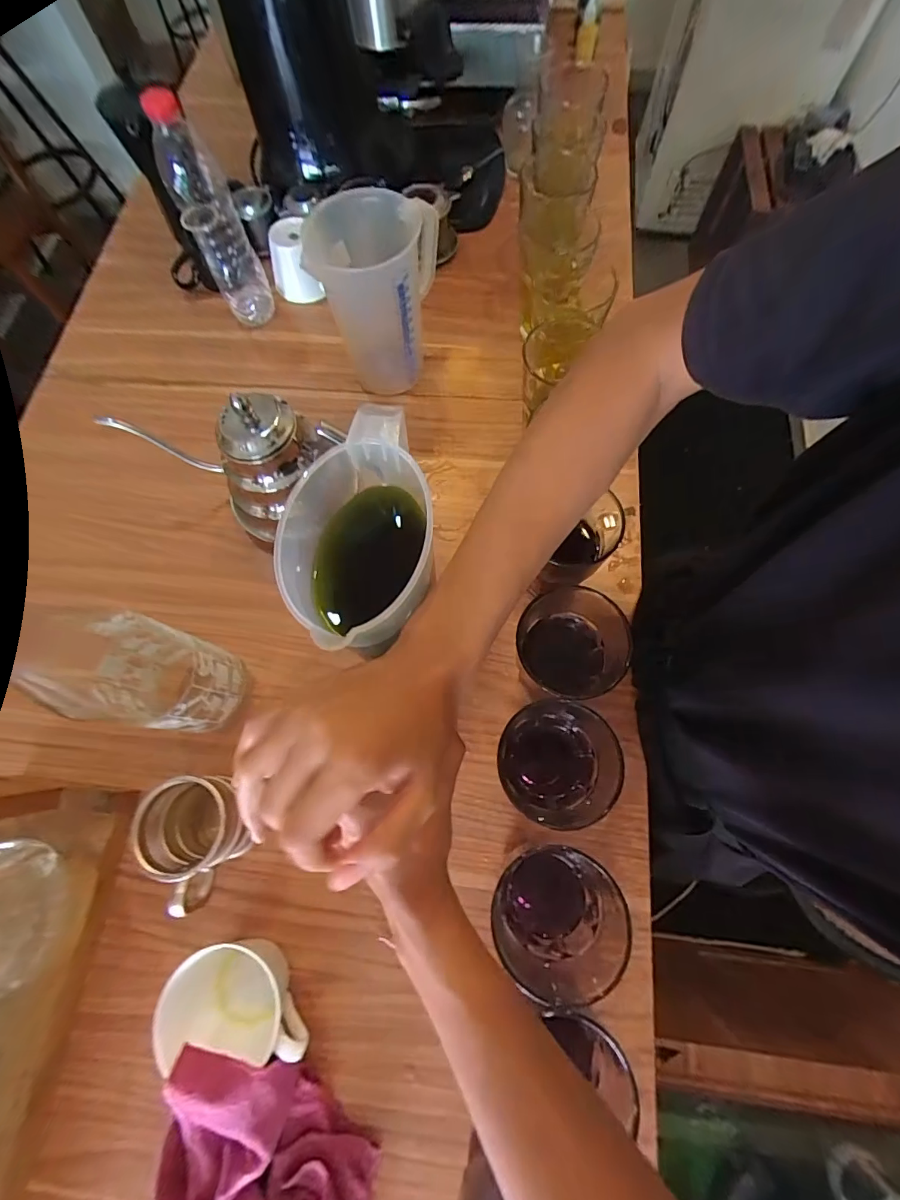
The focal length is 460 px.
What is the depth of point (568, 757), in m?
0.361
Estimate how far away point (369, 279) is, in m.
0.471
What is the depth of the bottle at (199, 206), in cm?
54.2
